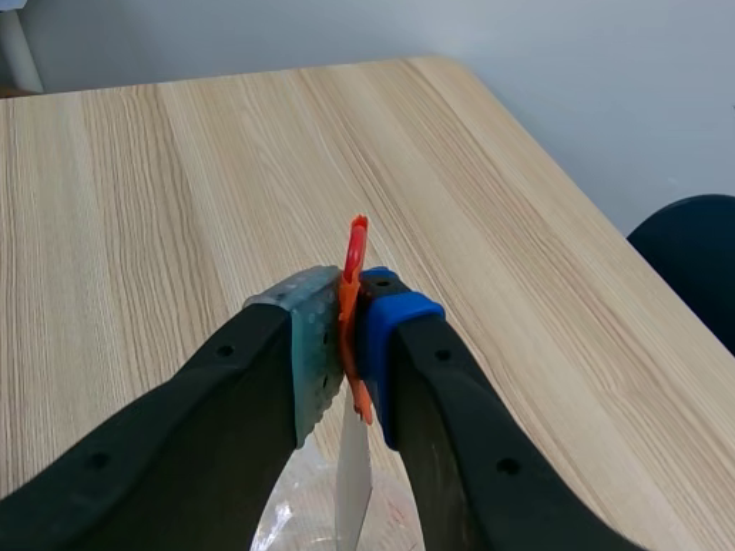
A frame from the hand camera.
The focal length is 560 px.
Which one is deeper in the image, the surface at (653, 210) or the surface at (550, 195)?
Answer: The surface at (653, 210).
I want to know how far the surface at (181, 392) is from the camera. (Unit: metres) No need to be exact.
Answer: ~0.08 metres.
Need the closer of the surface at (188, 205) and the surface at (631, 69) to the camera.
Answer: The surface at (188, 205).
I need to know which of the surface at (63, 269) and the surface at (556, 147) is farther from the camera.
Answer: The surface at (556, 147).
